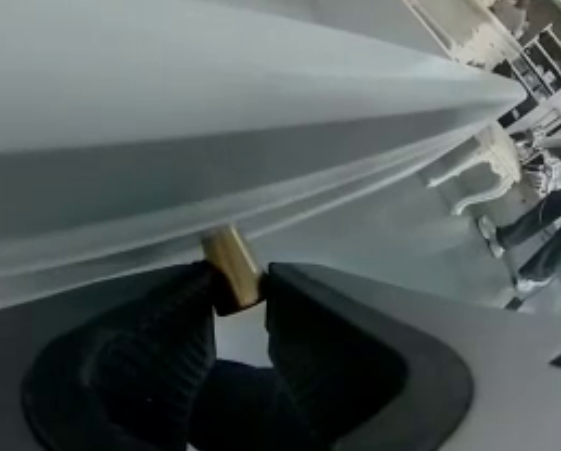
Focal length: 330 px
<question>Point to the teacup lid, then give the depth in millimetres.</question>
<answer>The camera can't see the teacup lid from here.</answer>
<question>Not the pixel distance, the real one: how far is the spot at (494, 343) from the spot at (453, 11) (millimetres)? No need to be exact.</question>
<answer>Estimated: 1464 millimetres.</answer>
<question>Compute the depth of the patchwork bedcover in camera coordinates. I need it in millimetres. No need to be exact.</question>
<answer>I can't see the patchwork bedcover here.</answer>
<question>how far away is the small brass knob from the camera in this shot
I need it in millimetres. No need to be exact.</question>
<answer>That's 110 millimetres.</answer>
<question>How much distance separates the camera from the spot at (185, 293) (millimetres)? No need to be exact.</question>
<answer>91 millimetres, roughly.</answer>
